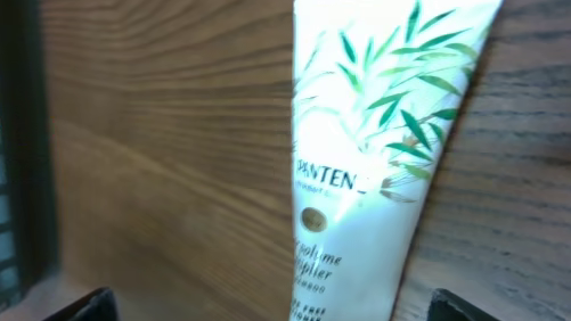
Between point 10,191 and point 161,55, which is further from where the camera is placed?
point 10,191

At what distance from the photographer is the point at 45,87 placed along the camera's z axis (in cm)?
34.3

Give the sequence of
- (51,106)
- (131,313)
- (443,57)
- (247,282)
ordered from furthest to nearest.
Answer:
(51,106) > (131,313) > (247,282) > (443,57)

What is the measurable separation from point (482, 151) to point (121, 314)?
318 millimetres

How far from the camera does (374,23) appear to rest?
135 millimetres

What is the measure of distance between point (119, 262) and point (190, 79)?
0.181 meters

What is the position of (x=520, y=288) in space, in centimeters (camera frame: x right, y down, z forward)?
(8.5, 4.7, 13.6)

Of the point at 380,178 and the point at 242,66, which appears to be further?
the point at 242,66

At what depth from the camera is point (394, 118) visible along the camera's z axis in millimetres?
125

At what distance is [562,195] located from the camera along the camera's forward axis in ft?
0.411

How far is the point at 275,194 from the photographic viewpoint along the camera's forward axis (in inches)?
7.75

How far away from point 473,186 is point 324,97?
65 millimetres

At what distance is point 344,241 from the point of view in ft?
0.440

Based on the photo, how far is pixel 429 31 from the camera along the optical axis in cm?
12.4

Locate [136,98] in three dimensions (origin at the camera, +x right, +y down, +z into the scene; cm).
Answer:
(-10.6, -4.4, 25.9)

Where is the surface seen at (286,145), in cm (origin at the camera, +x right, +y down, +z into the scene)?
(0.0, -0.8, 18.8)

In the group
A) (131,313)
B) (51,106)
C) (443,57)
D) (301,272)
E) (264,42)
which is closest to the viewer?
(443,57)

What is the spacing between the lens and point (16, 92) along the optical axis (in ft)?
1.056

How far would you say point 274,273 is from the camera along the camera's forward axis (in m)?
0.205

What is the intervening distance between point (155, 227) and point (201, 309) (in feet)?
0.222

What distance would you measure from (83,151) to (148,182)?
97 millimetres

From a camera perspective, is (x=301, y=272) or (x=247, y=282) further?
(x=247, y=282)

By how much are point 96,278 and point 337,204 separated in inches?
11.85
